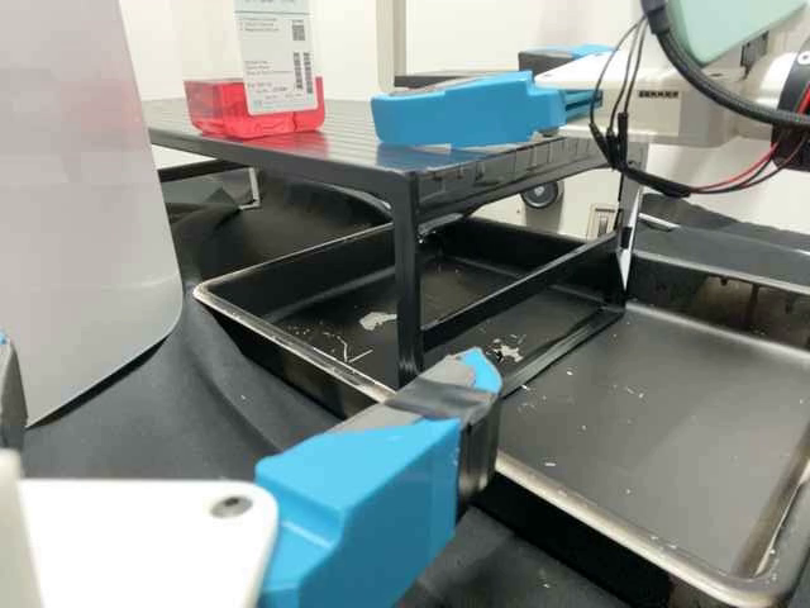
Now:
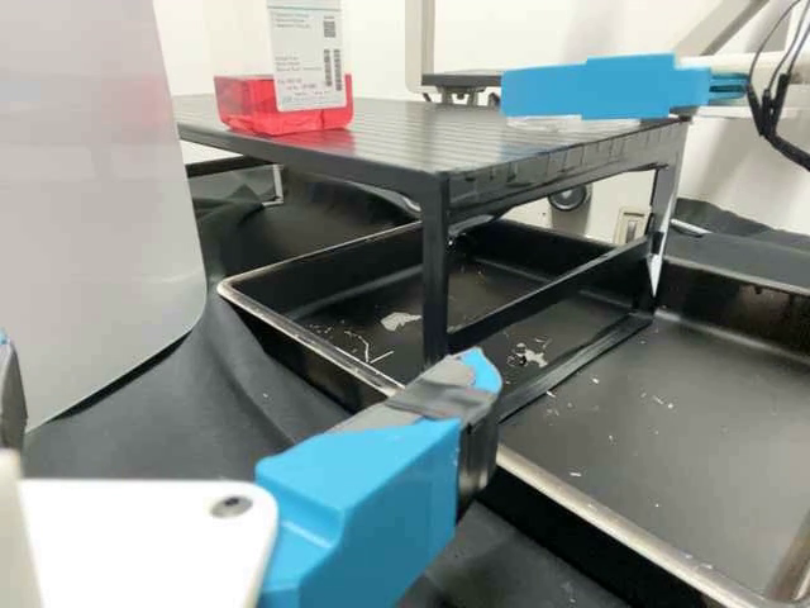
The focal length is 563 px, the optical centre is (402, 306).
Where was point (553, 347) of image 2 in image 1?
[528, 342]
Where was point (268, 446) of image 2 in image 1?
[247, 448]
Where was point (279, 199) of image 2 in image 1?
[255, 202]
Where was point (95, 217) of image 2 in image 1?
[67, 223]
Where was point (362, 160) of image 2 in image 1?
[333, 161]
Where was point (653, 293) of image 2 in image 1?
[624, 286]
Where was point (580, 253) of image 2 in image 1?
[550, 249]
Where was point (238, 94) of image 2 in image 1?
[209, 98]
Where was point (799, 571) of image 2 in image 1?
[762, 549]
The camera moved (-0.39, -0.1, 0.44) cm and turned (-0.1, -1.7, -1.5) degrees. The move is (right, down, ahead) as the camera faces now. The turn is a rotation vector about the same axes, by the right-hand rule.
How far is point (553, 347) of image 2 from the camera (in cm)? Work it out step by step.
In image 1: (528, 342)
Lens distortion: small
Corrected for the turn = (528, 342) rotated by (0.1, 1.7, 1.5) degrees = (545, 345)
Parallax in x = 545 - 553 = -8 px, too small to triangulate
Depth by eye ≈ 38.2 cm
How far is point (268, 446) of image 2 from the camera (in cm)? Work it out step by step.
In image 1: (247, 448)
Lens distortion: small
Corrected for the turn = (247, 448) rotated by (0.1, 1.7, 1.5) degrees = (261, 442)
Parallax in x = 261 - 268 = -7 px, too small to triangulate
Depth by eye ≈ 27.9 cm
